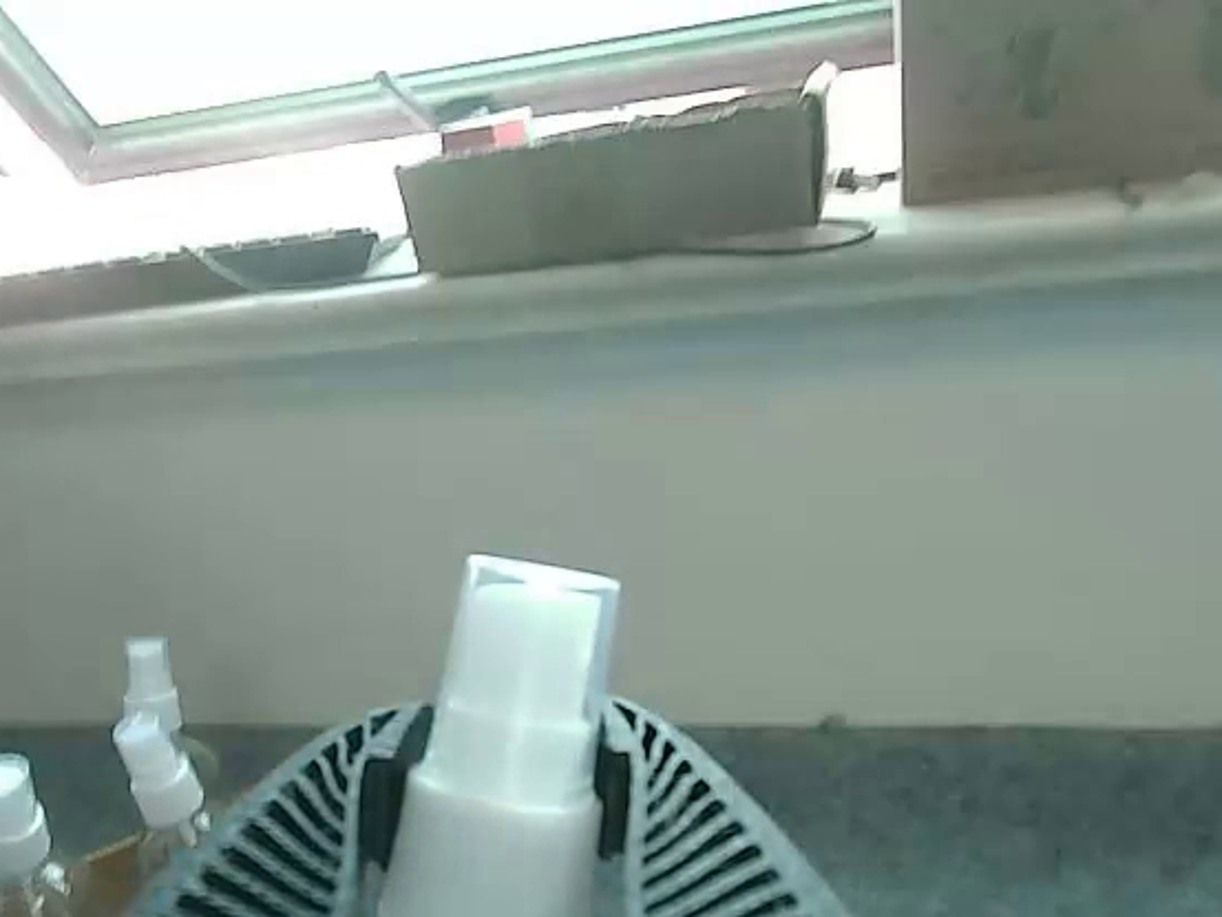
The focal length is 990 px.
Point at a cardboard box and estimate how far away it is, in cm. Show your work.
Pixel: (648, 186)
Endpoints: (416, 240), (825, 144)
Size in pixels = √((825 − 416)² + (240 − 144)²) = 420 px
Physical size ≈ 17.8 cm
Depth = focal length × physical size ÷ size in pixels = 990 × 17.8 ÷ 420 = 42.0 cm
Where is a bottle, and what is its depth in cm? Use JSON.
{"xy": [166, 789], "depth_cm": 37.0}
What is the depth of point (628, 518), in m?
0.508
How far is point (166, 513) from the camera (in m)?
0.569
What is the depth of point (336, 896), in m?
0.094
